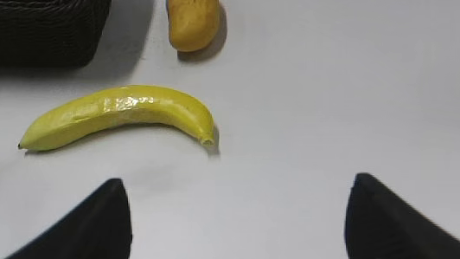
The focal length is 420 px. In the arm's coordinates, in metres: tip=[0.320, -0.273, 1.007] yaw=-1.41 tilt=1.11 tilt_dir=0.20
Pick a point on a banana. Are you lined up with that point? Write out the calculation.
Banana: at (118, 116)
Spot straight below the gripper: below the picture
Offset right in the picture ≈ -0.130 m
Offset up in the picture ≈ 0.215 m
Picture right, in the arm's axes = (cos(yaw), sin(yaw)) = (cos(-1.41), sin(-1.41)) = (0.160, -0.987)
Picture up, in the arm's axes = (-sin(yaw), cos(yaw)) = (0.987, 0.160)
Move = offset right · picture right + offset up · picture up = -0.130 · (0.160, -0.987) + 0.215 · (0.987, 0.160) = (0.191, 0.163) m
New position = tip + move = (0.320, -0.273) + (0.191, 0.163) = (0.511, -0.110) m
Length of the move = √(0.191² + 0.163²) = 0.251 m
Lined up (within 0.02 m)? 0.251 ≥ 0.02, so no
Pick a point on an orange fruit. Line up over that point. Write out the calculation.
Orange fruit: at (194, 10)
Spot straight below the gripper: below the picture
Offset right in the picture ≈ -0.059 m
Offset up in the picture ≈ 0.349 m
Picture right, in the arm's axes = (cos(yaw), sin(yaw)) = (cos(-1.41), sin(-1.41)) = (0.160, -0.987)
Picture up, in the arm's axes = (-sin(yaw), cos(yaw)) = (0.987, 0.160)
Move = offset right · picture right + offset up · picture up = -0.059 · (0.160, -0.987) + 0.349 · (0.987, 0.160) = (0.335, 0.114) m
New position = tip + move = (0.320, -0.273) + (0.335, 0.114) = (0.655, -0.159) m
Length of the move = √(0.335² + 0.114²) = 0.354 m
Already lined up (within 0.02 m)? 0.354 ≥ 0.02, so no
